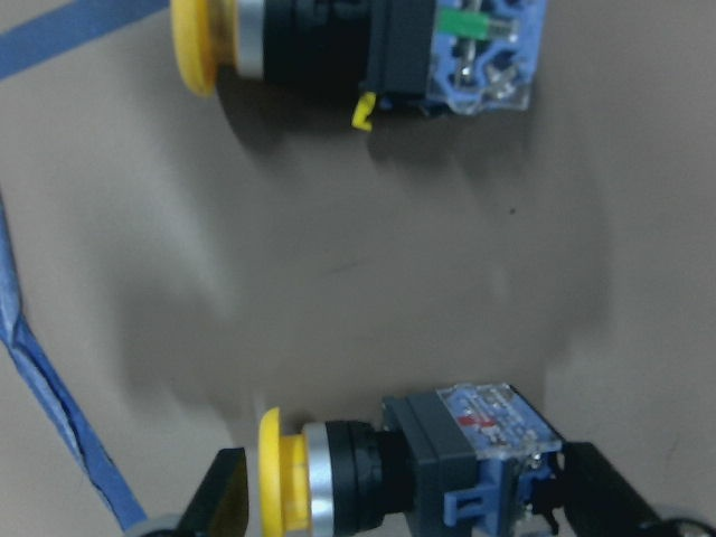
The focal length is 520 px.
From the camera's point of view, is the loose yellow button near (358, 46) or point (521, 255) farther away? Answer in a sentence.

I think point (521, 255).

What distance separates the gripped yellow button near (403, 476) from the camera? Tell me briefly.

Maybe 13.2 cm.

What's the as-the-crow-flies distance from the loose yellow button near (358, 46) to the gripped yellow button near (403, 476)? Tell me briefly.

Looks like 10.4 cm.

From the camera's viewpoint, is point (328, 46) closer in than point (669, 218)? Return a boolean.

true

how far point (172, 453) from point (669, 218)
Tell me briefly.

Close to 17.0 cm.

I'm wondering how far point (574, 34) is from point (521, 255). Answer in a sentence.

My estimate is 6.3 cm.

